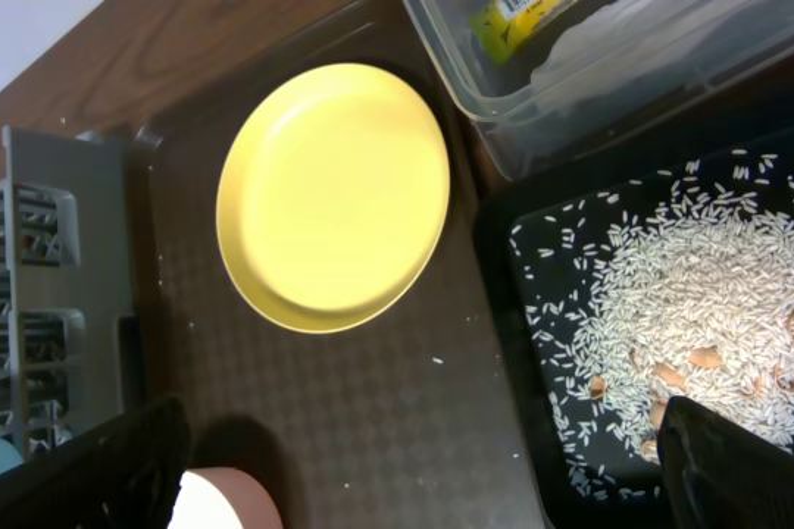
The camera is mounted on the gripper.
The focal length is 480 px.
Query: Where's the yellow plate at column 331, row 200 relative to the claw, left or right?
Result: left
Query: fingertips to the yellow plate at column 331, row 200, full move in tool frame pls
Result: left by 6.2 cm, then down by 2.9 cm, then forward by 25.2 cm
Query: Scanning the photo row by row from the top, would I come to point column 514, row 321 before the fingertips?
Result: yes
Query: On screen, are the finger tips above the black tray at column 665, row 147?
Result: no
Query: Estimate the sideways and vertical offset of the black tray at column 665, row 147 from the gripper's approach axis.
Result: right by 13.3 cm, then up by 2.1 cm
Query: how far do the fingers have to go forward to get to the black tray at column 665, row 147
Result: ~18.8 cm
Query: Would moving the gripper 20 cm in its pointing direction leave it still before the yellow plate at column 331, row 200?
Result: yes
